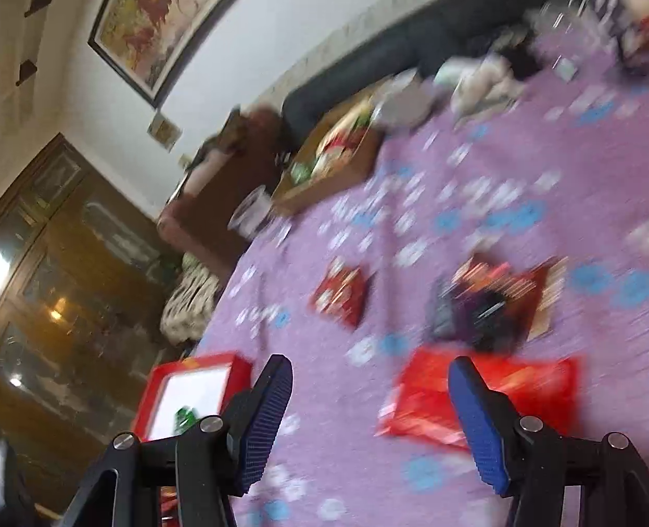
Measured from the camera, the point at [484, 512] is 4.1 inches away.
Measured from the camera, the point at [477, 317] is 6.4 inches away.
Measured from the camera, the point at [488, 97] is 12.3 inches away.
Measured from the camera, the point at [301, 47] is 57.5 inches away.
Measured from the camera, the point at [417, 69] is 45.6 inches away.
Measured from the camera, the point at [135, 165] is 104.1 inches away.
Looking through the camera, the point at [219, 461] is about 2.6 inches away.
